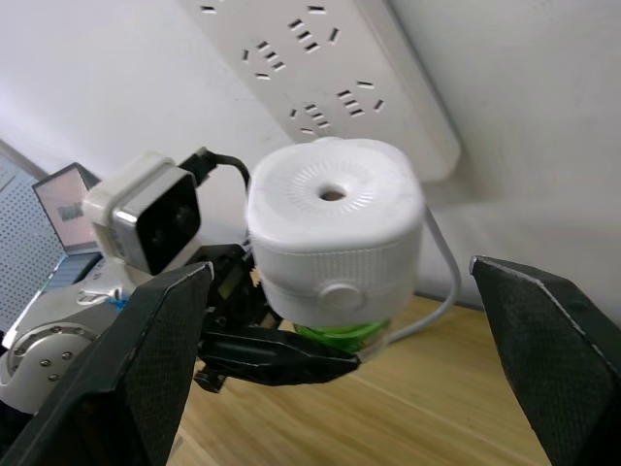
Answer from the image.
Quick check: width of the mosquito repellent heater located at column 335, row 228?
2.0 in wide.

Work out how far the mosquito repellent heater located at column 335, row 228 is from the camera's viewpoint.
4.0 in from the camera.

